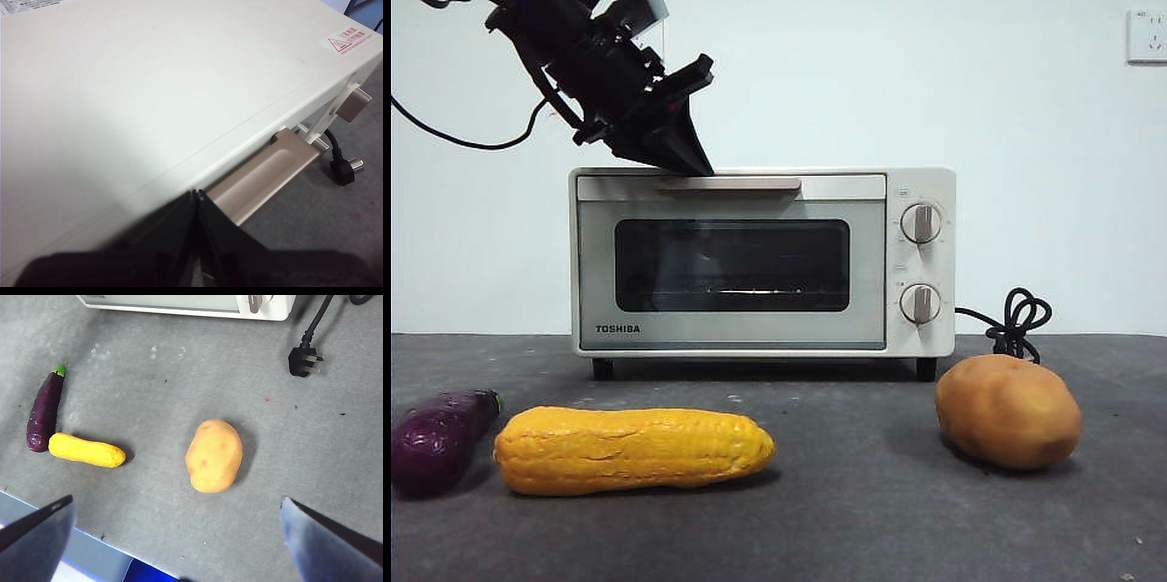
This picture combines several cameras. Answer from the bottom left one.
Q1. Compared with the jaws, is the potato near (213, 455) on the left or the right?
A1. Going by the photo, right.

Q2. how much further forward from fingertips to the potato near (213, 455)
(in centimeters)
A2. Approximately 19.3 centimeters.

